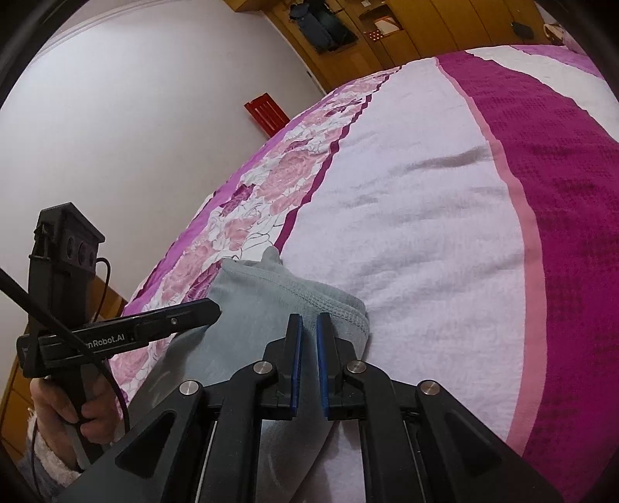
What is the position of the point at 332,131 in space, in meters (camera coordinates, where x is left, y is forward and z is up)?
(-0.050, 0.459, 0.278)

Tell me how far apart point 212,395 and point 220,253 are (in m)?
0.27

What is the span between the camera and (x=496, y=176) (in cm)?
15.2

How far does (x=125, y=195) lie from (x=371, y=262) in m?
1.56

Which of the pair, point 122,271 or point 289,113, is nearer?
point 122,271

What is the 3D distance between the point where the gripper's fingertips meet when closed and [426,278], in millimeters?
81

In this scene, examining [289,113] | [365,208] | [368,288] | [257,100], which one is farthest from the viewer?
[289,113]

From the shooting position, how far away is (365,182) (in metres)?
0.25

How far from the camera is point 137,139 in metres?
1.12

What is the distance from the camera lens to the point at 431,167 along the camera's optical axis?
0.21m

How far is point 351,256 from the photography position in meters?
0.20

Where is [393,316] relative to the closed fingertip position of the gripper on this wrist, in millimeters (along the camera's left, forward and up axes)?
(-51, 9, 2)

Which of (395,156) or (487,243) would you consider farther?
(395,156)

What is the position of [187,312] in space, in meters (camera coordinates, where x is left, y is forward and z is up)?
(0.101, 0.175, -0.044)

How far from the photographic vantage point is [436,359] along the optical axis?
0.347ft

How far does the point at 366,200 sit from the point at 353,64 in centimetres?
318.8

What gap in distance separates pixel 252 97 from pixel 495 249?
237.8cm

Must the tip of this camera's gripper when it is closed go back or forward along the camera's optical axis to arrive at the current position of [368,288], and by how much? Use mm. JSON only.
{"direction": "forward", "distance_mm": 32}

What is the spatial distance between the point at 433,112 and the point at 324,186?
9.17 inches

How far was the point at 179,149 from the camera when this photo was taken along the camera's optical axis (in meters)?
1.36

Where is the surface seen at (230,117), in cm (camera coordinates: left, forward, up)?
(66.0, 165.7, 119.1)

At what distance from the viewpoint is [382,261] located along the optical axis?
0.556 ft

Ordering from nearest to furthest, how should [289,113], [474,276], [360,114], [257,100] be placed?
[474,276], [360,114], [257,100], [289,113]

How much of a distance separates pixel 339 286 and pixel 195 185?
1.63 metres

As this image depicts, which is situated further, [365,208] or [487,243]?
[365,208]

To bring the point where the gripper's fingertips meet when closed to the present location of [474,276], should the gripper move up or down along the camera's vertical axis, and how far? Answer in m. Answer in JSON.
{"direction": "up", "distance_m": 0.026}

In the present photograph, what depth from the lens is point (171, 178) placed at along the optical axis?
1.34m
